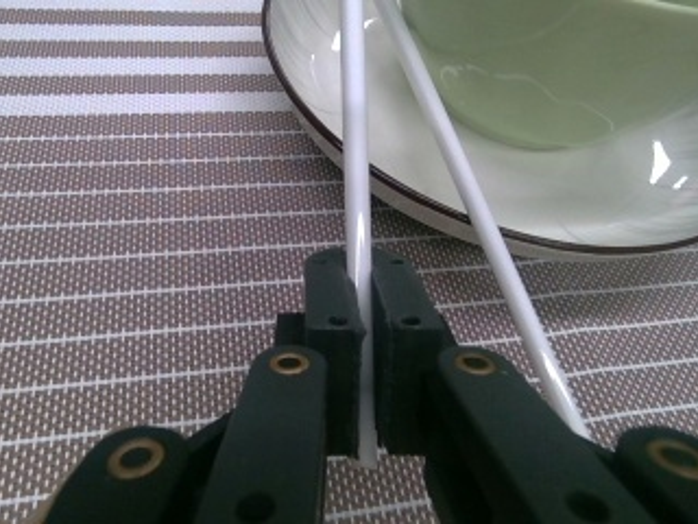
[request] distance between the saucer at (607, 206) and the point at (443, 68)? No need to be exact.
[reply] ~75 mm
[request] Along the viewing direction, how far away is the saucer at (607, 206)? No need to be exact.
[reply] ~171 mm
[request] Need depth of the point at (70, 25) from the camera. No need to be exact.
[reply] ~188 mm
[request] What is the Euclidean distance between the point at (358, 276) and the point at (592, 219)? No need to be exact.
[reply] ~107 mm
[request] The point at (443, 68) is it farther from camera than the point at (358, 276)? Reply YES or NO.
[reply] YES
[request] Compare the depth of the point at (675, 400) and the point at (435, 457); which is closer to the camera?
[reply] the point at (435, 457)
